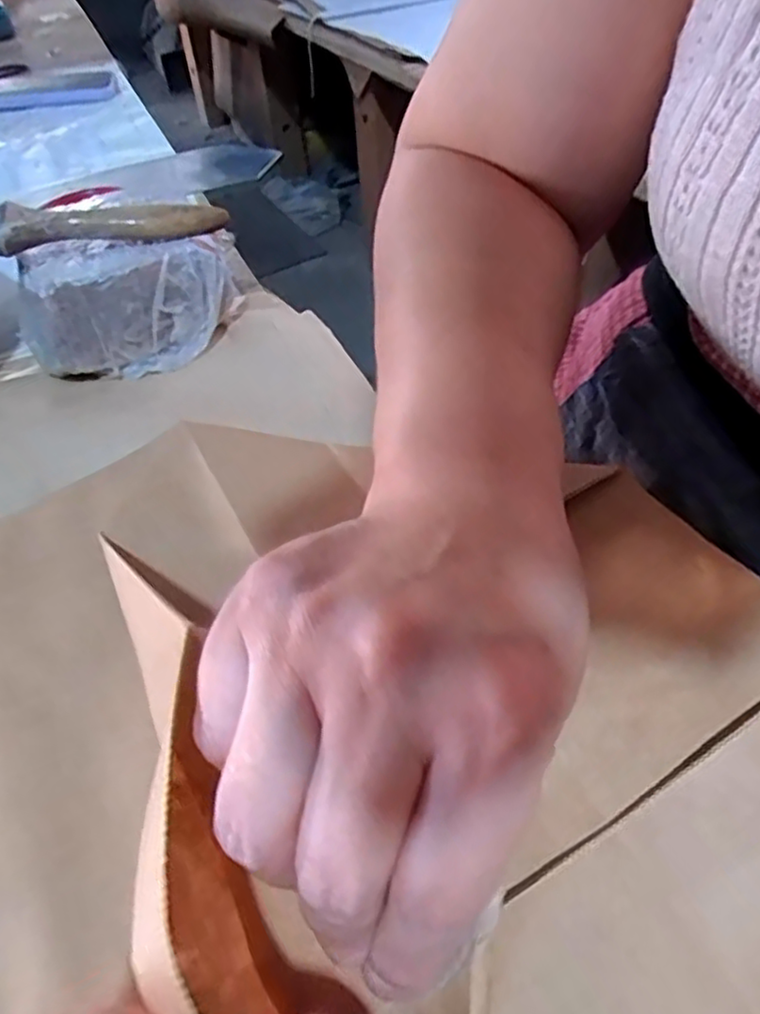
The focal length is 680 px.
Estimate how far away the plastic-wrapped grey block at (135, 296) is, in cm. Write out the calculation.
Edge pixels: (19, 300), (255, 283)
Physical size: about 14.1 cm
Size in the image = sqrt((255 - 19)^2 + (300 - 283)^2) = 237 px
Depth = focal length * physical size / size in the image = 680 * 14.1 / 237 = 40.5 cm
